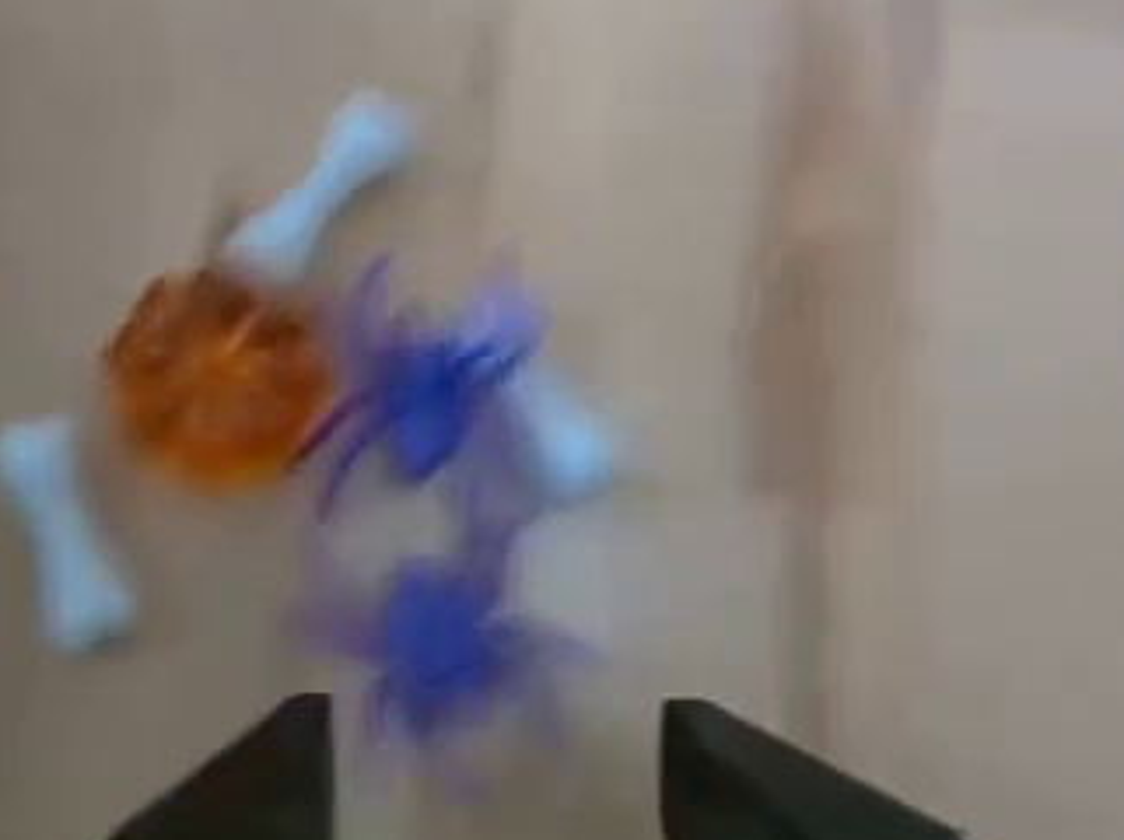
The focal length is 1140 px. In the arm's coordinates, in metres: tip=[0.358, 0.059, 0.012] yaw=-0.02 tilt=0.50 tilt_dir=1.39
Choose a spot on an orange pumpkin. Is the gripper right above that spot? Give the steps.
Orange pumpkin: at (204, 379)
Going straight down, the gripper lands at: (475, 743)
Offset right in the picture ≈ -0.030 m
Offset up in the picture ≈ 0.040 m
Picture right, in the arm's axes = (cos(yaw), sin(yaw)) = (cos(-0.02), sin(-0.02)) = (1.000, -0.020)
Picture up, in the arm's axes = (-sin(yaw), cos(yaw)) = (0.020, 1.000)
Move = offset right · picture right + offset up · picture up = -0.030 · (1.000, -0.020) + 0.040 · (0.020, 1.000) = (-0.029, 0.041) m
New position = tip + move = (0.358, 0.059) + (-0.029, 0.041) = (0.329, 0.100) m
Length of the move = √((-0.029)² + 0.041²) = 0.050 m
Lined up (within 0.02 m)? 0.050 ≥ 0.02, so no
